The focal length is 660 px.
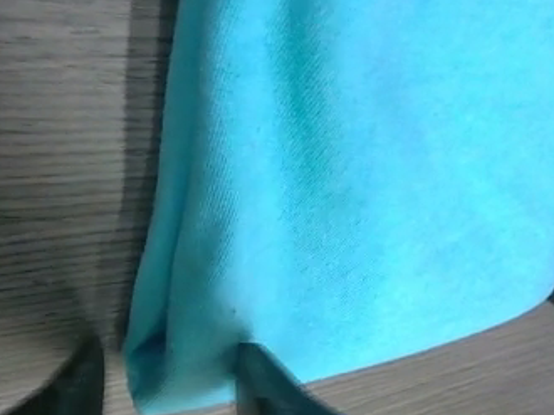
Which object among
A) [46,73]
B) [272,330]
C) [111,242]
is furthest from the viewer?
[272,330]

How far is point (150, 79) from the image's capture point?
0.121m

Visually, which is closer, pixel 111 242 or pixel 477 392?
pixel 111 242

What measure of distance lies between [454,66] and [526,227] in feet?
0.231

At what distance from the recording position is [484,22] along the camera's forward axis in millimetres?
153

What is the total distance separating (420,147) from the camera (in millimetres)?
159

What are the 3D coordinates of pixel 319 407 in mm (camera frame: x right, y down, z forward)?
(6, 30, 99)

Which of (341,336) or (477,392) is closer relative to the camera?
(341,336)

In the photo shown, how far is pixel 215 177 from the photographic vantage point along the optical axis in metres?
0.126

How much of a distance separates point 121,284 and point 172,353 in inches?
0.73

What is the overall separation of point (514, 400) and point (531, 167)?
0.163 meters

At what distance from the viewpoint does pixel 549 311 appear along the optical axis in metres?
0.282

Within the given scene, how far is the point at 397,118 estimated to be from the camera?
148 millimetres

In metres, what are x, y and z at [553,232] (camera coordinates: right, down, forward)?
(0.083, 0.008, 0.213)

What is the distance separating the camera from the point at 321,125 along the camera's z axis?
5.28 inches

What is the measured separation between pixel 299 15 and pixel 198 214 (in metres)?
0.040

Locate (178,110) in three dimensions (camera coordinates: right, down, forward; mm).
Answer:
(-18, -18, 123)

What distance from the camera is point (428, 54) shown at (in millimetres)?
146

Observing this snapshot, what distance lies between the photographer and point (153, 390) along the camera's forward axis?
142 mm

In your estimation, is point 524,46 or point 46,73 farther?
point 524,46

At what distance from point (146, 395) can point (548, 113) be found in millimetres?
126

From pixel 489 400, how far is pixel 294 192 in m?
0.199

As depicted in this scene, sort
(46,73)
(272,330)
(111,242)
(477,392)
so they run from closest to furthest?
1. (46,73)
2. (111,242)
3. (272,330)
4. (477,392)
